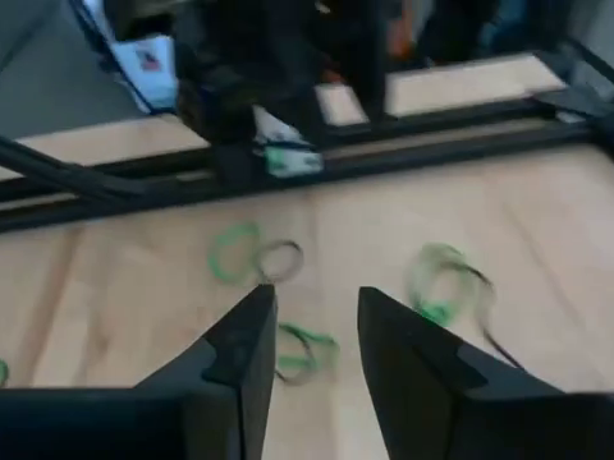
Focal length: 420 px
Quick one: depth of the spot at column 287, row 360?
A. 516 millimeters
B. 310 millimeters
B. 310 millimeters
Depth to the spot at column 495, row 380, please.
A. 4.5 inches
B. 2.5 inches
B. 2.5 inches
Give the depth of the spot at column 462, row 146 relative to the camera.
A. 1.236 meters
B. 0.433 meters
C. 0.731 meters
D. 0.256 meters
B. 0.433 meters
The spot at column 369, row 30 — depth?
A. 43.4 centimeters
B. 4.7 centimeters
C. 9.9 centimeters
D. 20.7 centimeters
D. 20.7 centimeters
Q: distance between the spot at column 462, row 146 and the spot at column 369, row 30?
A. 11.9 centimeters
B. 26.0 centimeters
B. 26.0 centimeters
